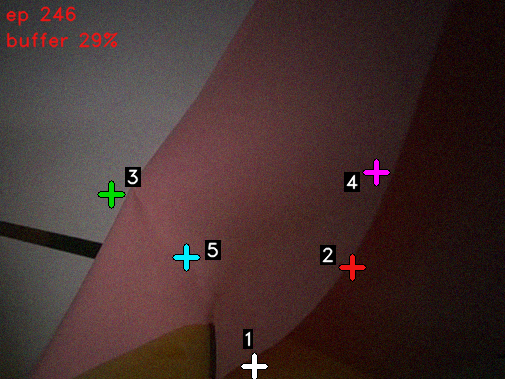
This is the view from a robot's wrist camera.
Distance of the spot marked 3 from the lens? 4.2 inches.
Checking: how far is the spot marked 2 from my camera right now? 3.1 inches.
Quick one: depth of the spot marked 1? 3.0 inches.
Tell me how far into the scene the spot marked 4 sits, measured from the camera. 2.9 inches.
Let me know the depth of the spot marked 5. 3.7 inches.
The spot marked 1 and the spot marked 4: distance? 1.3 inches.
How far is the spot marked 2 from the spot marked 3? 2.1 inches.
